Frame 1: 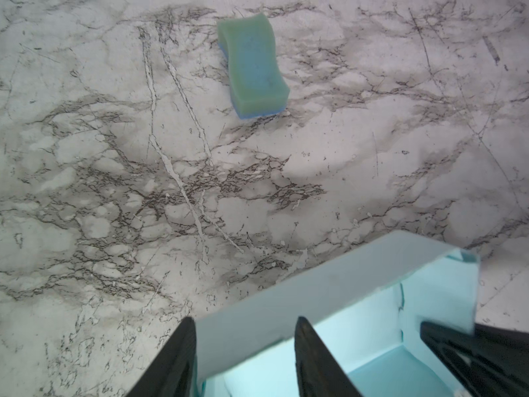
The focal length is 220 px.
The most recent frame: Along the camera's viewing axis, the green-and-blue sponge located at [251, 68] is 25.2 centimeters out.
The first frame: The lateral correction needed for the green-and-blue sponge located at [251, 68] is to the right.
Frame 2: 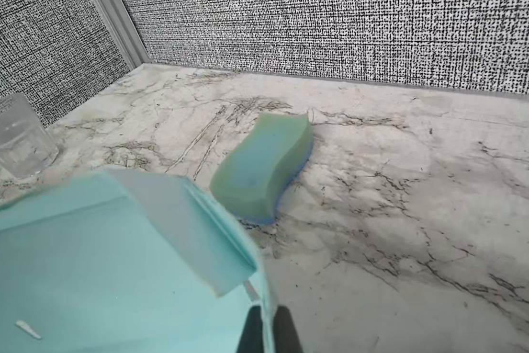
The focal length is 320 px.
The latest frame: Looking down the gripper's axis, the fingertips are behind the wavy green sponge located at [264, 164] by 18.5 centimeters.
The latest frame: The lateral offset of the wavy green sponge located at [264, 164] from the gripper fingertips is 0.4 centimeters to the left.
